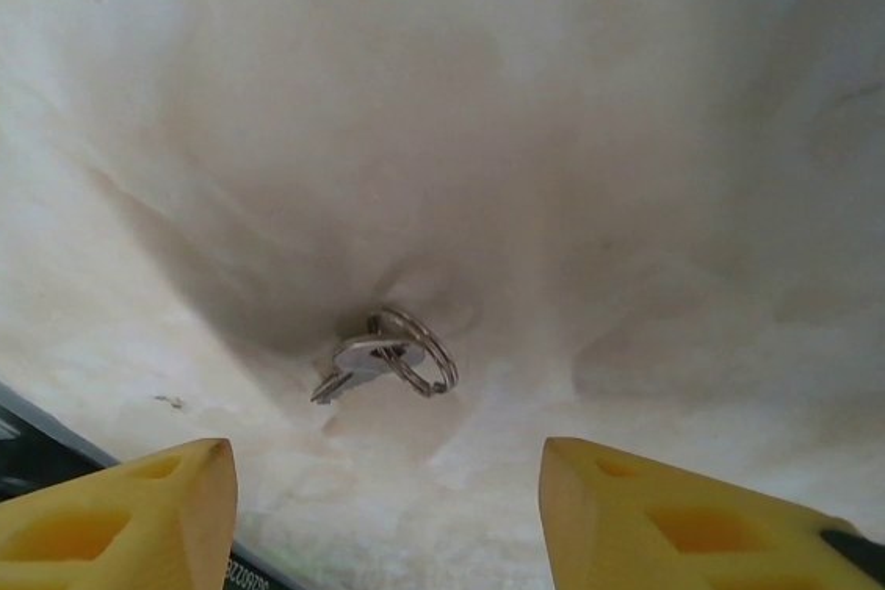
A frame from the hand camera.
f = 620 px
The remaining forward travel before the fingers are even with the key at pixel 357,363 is 11 mm.
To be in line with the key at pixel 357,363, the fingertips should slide 5 mm left.
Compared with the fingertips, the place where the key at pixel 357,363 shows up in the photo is higher.
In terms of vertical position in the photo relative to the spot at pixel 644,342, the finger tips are further down.
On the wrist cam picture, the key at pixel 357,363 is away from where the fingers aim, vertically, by 12 mm up.
